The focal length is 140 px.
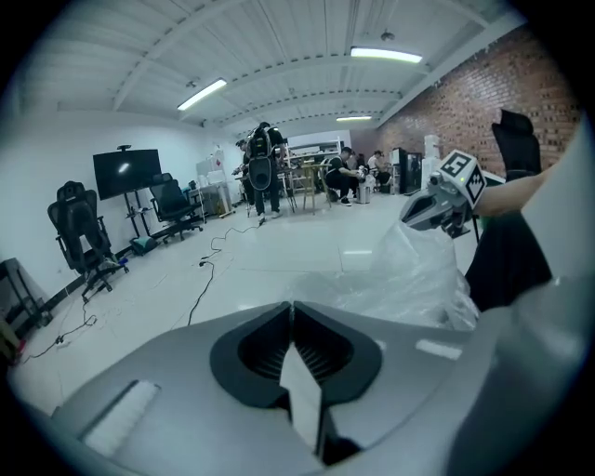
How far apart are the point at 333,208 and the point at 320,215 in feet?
1.44

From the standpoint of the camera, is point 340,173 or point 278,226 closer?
point 278,226

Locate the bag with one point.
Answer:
(408,279)

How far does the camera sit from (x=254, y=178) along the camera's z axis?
6.192ft

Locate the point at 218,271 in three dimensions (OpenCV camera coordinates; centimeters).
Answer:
(-54.1, 25.9, 94.0)

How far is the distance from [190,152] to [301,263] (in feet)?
13.13

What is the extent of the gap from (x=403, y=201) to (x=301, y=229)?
7.570 feet

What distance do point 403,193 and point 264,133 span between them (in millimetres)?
3511

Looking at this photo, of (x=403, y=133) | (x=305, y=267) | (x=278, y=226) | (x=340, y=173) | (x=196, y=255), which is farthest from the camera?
(x=403, y=133)

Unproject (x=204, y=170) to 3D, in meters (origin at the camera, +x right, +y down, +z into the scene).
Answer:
(-2.276, -1.690, 3.048)

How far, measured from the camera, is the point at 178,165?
2545 mm

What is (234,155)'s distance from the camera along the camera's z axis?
432.5 centimetres

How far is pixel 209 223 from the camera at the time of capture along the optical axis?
2540 mm

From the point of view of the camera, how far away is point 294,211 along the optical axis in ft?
7.92

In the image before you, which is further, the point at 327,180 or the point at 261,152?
the point at 327,180

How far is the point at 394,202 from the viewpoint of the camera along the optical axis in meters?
2.33

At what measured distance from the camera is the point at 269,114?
3.66 meters

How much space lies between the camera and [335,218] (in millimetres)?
1786
